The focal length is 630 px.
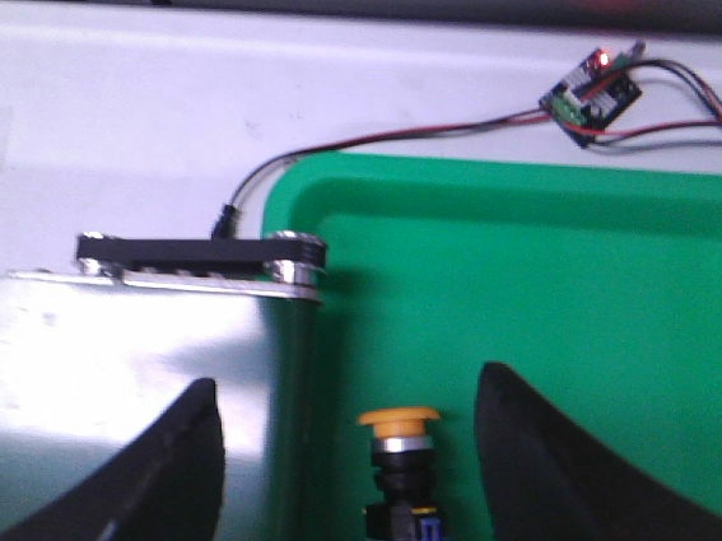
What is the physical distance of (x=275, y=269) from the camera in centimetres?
25.7

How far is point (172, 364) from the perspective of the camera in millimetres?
246

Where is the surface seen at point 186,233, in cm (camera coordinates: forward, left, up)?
(32.8, 9.2, 2.0)

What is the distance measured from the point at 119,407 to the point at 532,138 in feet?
0.809

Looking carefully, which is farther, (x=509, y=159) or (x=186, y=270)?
(x=509, y=159)

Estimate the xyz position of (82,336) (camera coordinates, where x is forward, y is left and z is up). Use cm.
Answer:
(24.8, 11.0, -2.6)

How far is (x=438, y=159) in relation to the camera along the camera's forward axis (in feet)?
1.013

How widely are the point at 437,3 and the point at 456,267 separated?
0.507ft

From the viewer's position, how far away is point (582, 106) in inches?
13.28

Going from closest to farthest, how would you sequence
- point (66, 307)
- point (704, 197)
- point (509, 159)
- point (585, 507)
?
point (585, 507), point (66, 307), point (704, 197), point (509, 159)

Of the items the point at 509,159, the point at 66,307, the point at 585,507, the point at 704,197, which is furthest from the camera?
the point at 509,159

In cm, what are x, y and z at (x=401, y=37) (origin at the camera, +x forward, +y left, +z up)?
(35.9, -2.4, 13.5)

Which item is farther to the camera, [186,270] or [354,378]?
[354,378]

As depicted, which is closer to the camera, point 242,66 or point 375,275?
point 375,275

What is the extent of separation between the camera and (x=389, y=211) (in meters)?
0.325

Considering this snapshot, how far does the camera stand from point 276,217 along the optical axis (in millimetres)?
296

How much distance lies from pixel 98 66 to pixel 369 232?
18.4cm

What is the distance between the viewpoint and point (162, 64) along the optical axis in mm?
354

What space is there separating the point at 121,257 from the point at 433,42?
212 millimetres

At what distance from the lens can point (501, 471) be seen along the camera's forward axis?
0.332 feet

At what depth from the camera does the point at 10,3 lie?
362 mm

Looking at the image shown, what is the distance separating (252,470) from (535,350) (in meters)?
0.153

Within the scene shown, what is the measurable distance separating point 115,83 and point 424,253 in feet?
0.655
